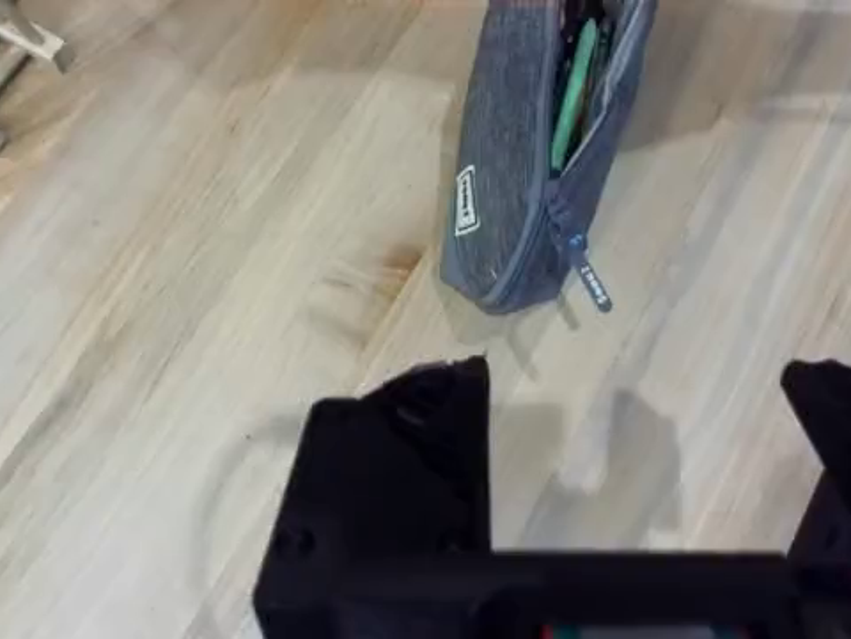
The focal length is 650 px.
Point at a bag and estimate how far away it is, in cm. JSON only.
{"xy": [529, 178], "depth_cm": 32.8}
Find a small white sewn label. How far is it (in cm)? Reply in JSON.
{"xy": [467, 224], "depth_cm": 36.7}
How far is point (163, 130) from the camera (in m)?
0.41
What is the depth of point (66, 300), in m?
0.38
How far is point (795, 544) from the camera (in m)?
0.40
